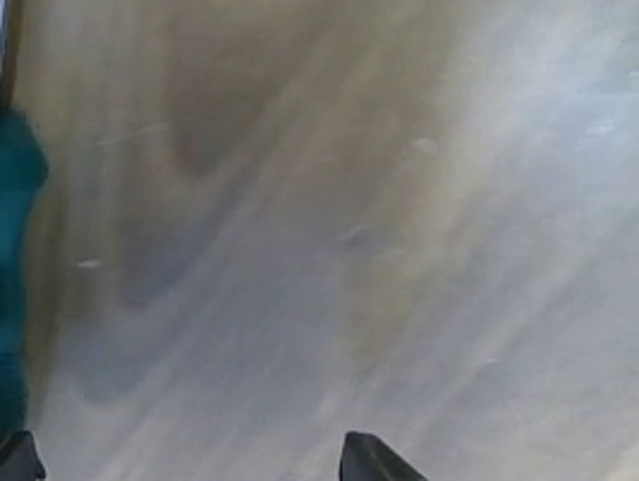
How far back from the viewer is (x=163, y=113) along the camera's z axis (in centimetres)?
13.4

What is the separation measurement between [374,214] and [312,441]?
4.8 cm

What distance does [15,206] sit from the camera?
136 millimetres

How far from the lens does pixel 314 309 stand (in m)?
0.152

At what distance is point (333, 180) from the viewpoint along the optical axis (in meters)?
0.139

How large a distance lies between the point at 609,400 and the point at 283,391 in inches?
2.14

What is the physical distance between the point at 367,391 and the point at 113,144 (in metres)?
0.060

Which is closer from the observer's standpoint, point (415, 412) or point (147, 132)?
point (147, 132)

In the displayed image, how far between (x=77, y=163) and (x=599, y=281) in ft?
0.265

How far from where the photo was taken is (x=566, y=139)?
0.442ft

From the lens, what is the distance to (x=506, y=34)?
127 mm

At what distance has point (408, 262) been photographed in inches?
5.76

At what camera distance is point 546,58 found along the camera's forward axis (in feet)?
0.423

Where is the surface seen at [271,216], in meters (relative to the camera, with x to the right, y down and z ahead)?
(-0.007, -0.003, 0.143)

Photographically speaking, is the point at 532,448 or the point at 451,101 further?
the point at 532,448

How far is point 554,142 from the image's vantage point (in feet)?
0.443

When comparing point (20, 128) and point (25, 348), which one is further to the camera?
point (25, 348)

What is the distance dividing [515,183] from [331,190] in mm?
26

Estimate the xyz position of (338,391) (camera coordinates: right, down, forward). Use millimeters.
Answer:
(3, 26, 161)

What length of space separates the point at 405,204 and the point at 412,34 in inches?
1.01

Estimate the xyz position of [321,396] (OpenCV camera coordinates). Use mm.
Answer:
(0, 27, 161)
